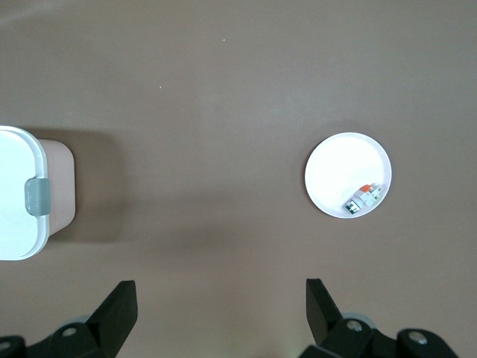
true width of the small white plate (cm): 18
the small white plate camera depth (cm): 62
